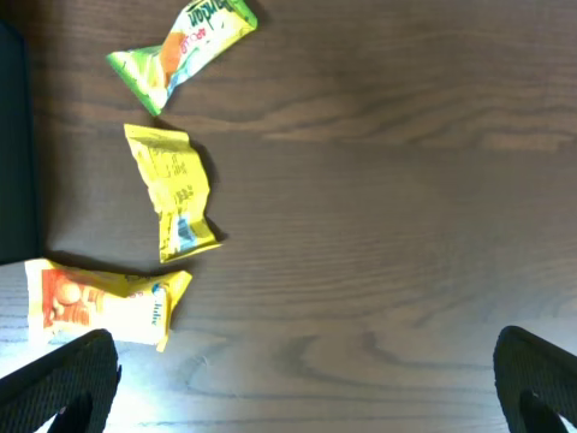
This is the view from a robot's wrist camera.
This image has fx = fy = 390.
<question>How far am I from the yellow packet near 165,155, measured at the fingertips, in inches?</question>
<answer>Roughly 9.8 in.</answer>
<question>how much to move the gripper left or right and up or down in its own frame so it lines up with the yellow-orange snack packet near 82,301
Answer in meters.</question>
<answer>Go 0.162 m to the left and 0.107 m down.</answer>
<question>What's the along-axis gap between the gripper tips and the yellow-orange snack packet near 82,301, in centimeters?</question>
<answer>16.2 cm along the approach axis.</answer>
